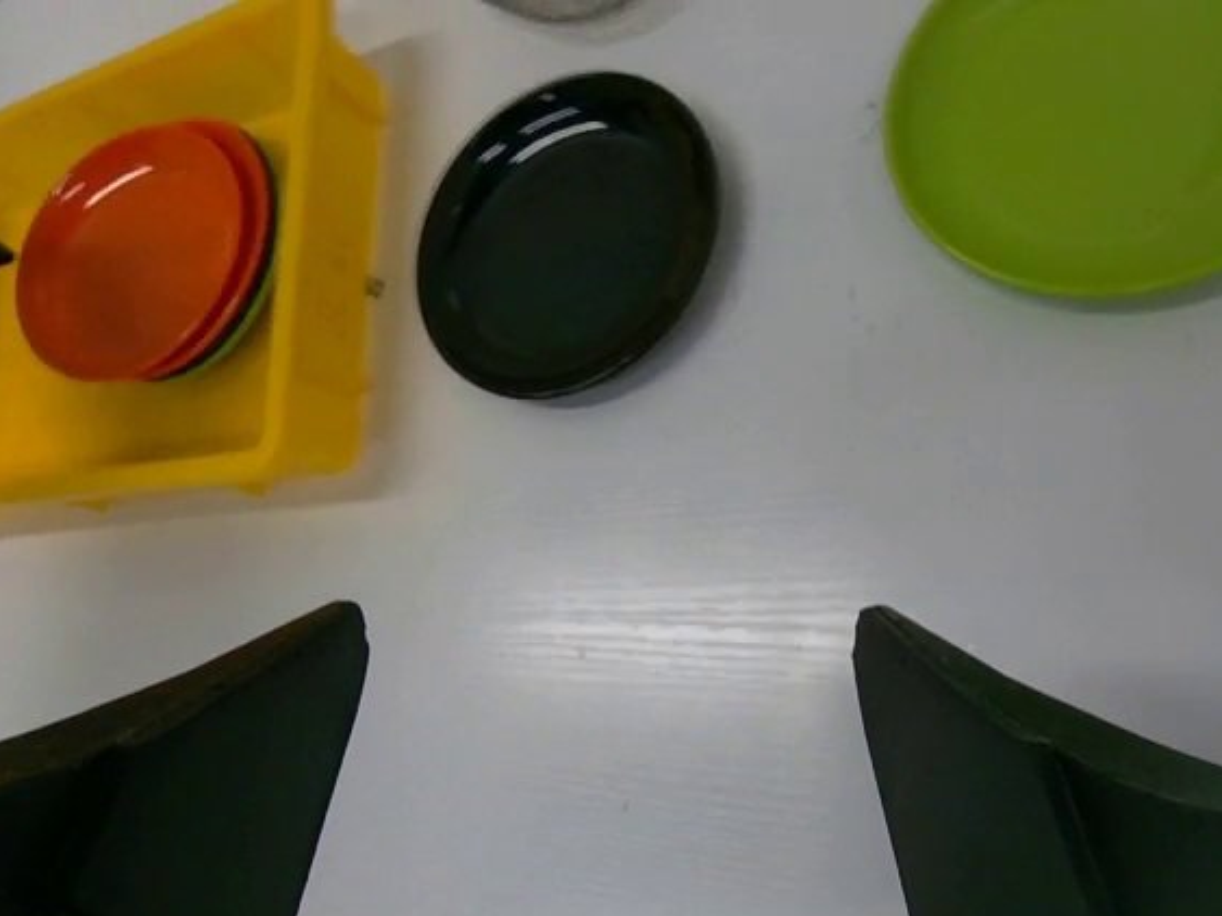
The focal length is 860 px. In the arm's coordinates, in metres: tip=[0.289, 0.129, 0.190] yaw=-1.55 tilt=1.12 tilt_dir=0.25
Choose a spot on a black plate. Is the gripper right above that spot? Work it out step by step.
Black plate: at (569, 229)
Where the gripper would land: (840, 656)
Error right in the image ≈ -0.109 m
Error up in the image ≈ 0.189 m
Image right, in the arm's axes = (cos(yaw), sin(yaw)) = (cos(-1.55), sin(-1.55)) = (0.021, -1.000)
Image up, in the arm's axes = (-sin(yaw), cos(yaw)) = (1.000, 0.021)
Move = error right × image right + error up × image up = -0.109 × (0.021, -1.000) + 0.189 × (1.000, 0.021) = (0.187, 0.113) m
Goal = tip + move = (0.289, 0.129) + (0.187, 0.113) = (0.476, 0.242) m
Length of the move = √(0.187² + 0.113²) = 0.218 m
Lined up (within 0.02 m)? 0.218 ≥ 0.02, so no
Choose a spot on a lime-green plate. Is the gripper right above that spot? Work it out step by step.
Lime-green plate: at (1086, 146)
Where the gripper would land: (840, 656)
Error right in the image ≈ 0.096 m
Error up in the image ≈ 0.174 m
Image right, in the arm's axes = (cos(yaw), sin(yaw)) = (cos(-1.55), sin(-1.55)) = (0.021, -1.000)
Image up, in the arm's axes = (-sin(yaw), cos(yaw)) = (1.000, 0.021)
Move = error right × image right + error up × image up = 0.096 × (0.021, -1.000) + 0.174 × (1.000, 0.021) = (0.176, -0.092) m
Goal = tip + move = (0.289, 0.129) + (0.176, -0.092) = (0.465, 0.037) m
Length of the move = √(0.176² + (-0.092)²) = 0.199 m
Lined up (within 0.02 m)? 0.199 ≥ 0.02, so no
